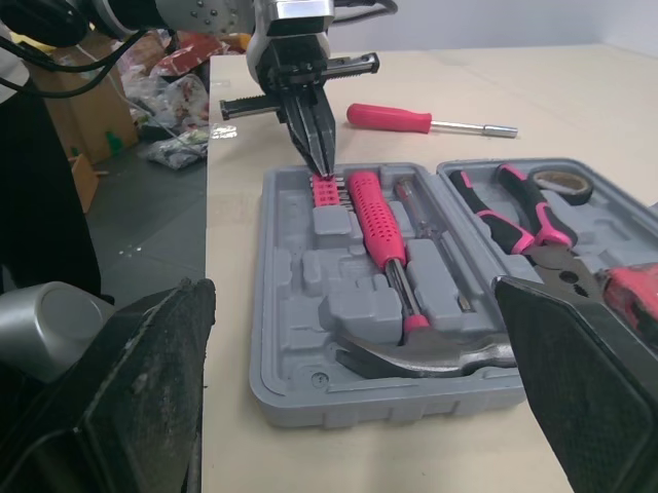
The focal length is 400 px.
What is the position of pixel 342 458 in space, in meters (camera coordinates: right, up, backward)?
(0.005, -0.079, -0.150)

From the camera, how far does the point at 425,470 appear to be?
0.15m

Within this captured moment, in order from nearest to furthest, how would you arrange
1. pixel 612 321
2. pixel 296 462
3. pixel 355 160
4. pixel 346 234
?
pixel 612 321 → pixel 296 462 → pixel 346 234 → pixel 355 160

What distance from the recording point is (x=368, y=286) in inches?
8.39

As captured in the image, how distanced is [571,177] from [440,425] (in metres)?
0.23

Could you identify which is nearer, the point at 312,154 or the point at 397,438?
the point at 397,438

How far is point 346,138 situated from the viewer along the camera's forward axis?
398mm

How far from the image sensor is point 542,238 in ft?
0.76

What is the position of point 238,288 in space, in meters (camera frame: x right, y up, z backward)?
(-0.049, -0.022, -0.220)

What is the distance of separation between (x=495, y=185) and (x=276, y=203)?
0.16m

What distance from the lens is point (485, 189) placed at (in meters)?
0.30

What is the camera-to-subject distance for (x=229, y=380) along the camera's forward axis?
0.17 meters

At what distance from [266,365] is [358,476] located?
0.175 ft

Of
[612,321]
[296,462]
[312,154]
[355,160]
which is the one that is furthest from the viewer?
[355,160]

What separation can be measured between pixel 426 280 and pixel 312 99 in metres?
0.17

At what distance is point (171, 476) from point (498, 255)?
19.7 centimetres

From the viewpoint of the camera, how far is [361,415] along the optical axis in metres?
0.15

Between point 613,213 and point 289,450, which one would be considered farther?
point 613,213

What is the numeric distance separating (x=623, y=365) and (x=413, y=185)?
242 millimetres

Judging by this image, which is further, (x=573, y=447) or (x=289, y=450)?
(x=289, y=450)

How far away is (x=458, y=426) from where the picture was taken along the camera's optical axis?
0.16 metres

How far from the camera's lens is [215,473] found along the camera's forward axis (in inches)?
5.72

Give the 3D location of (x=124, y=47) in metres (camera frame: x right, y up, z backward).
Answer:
(-0.189, 0.184, -0.372)
